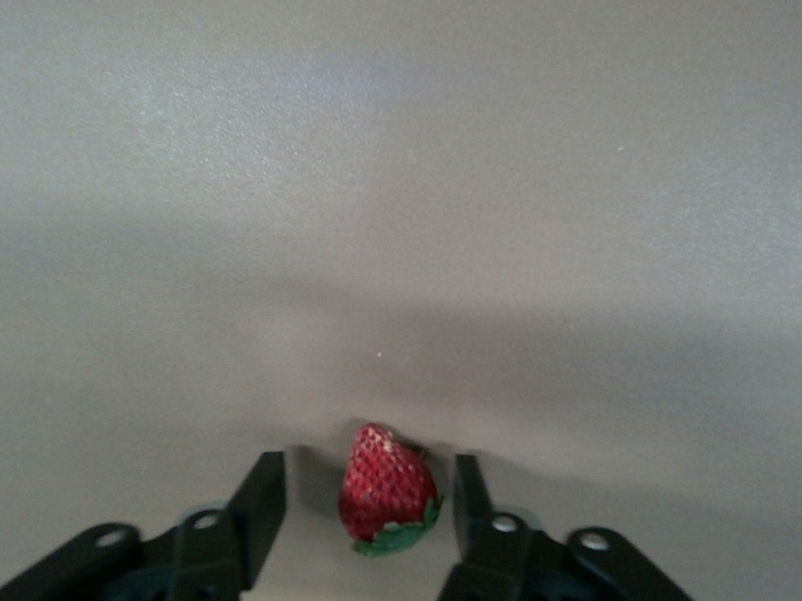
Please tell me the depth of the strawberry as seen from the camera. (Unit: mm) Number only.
142
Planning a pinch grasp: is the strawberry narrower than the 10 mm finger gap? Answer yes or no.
No
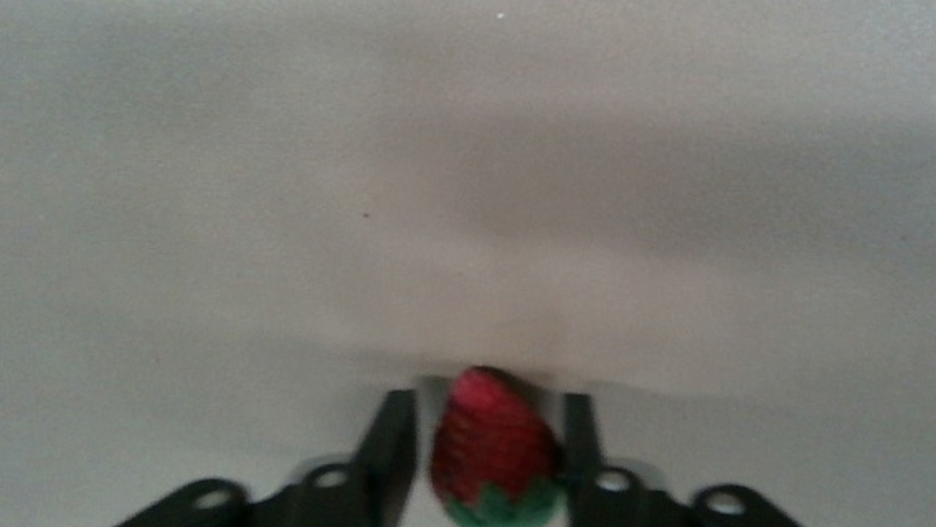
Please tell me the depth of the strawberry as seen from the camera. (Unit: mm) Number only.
140
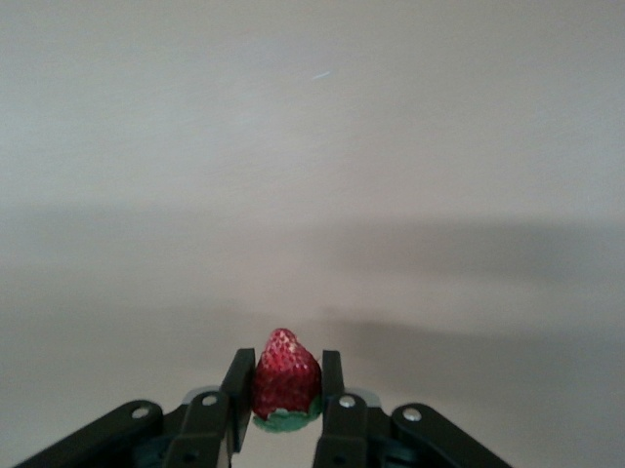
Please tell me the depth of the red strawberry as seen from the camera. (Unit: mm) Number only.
134
